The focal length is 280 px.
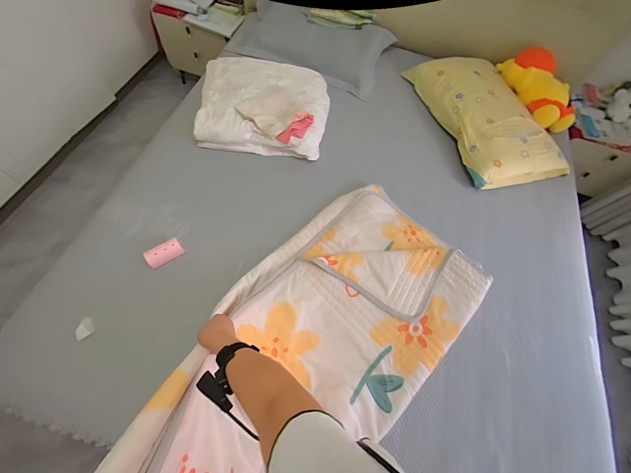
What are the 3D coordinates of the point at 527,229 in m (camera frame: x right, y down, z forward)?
(0.802, -0.027, 1.039)

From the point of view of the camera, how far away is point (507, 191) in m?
1.08

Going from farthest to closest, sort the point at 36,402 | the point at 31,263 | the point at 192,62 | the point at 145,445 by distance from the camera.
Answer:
the point at 192,62 → the point at 31,263 → the point at 36,402 → the point at 145,445

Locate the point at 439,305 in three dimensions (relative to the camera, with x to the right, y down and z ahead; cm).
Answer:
(38.5, 21.2, 85.3)

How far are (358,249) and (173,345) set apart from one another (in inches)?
25.02

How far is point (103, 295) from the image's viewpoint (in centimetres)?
80.0

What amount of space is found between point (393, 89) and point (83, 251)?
137.0 centimetres

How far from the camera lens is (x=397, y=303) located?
0.85m

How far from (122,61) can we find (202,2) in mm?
613

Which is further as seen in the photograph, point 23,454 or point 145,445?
point 23,454

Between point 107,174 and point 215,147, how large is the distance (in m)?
1.10

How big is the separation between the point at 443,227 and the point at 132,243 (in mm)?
1098

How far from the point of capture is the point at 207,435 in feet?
1.65

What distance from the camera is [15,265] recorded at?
1.25 metres

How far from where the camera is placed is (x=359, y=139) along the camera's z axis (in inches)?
47.93

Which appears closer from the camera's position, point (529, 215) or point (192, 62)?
point (529, 215)

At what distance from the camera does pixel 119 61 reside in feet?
5.46

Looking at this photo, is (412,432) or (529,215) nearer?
(412,432)

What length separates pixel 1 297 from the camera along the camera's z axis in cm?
121.8

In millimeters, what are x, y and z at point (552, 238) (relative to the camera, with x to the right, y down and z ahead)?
(872, 6, 1013)

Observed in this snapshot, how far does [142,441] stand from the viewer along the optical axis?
1.178 ft

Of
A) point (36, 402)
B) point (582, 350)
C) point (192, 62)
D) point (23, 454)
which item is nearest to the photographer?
point (36, 402)

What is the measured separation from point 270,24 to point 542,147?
50.83 inches
